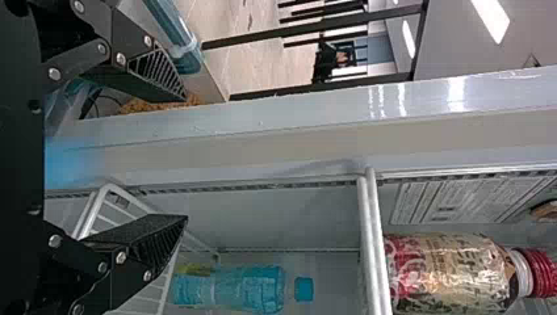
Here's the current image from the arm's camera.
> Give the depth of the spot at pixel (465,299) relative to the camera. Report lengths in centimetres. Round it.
21cm.
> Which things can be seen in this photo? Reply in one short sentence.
There are two bottles, white wire dividers, a pale compartment with a rim, black gripper fingers, and a distant person near some railings.
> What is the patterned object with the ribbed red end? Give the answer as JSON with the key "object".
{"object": "bottle"}
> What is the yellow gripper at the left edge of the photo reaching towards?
The gripper at the left edge is black, not yellow, and it isn't clear what it is reaching for.
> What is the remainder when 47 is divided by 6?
The remainder is 5.
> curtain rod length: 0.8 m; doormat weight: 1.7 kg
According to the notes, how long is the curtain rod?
The curtain rod is 0.8 m long.
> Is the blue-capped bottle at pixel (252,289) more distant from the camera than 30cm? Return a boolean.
True
